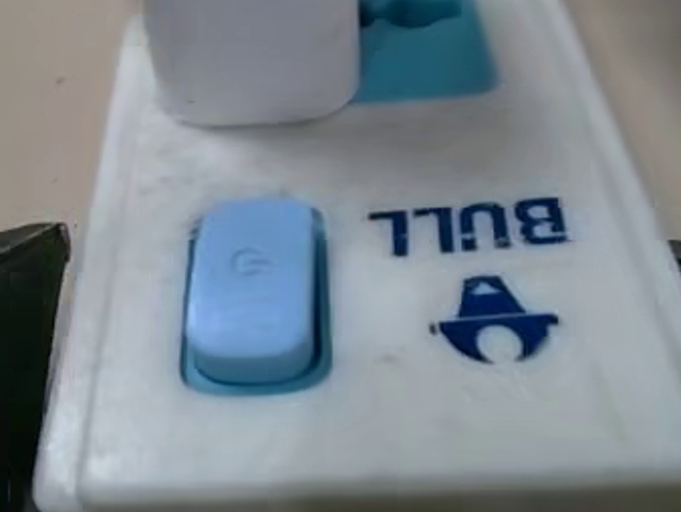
* **width across the pale blue switch at (252, 285):** 1 cm.
